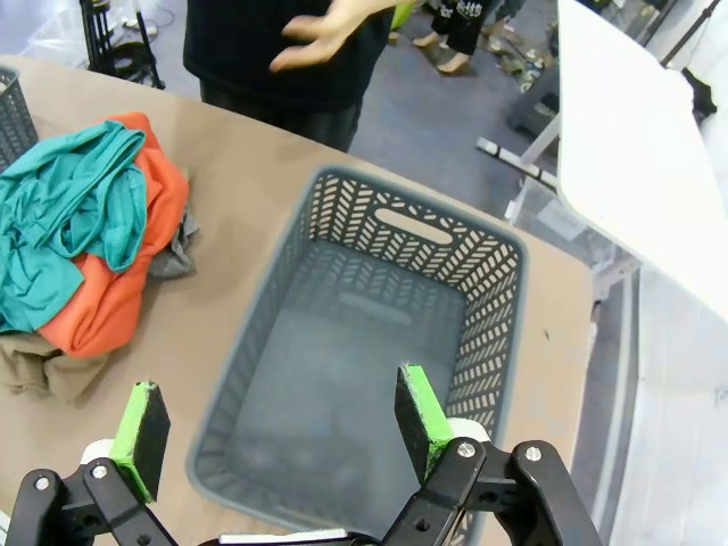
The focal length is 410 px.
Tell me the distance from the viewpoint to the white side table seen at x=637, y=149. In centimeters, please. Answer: approximately 77.5 cm
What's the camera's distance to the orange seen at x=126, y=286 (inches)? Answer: approximately 13.0 in
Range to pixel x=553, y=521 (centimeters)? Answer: approximately 7.1 cm
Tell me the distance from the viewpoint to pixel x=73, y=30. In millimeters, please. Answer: approximately 1587 mm
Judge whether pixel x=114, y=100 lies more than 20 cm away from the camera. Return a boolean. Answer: true
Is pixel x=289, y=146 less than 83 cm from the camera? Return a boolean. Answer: true
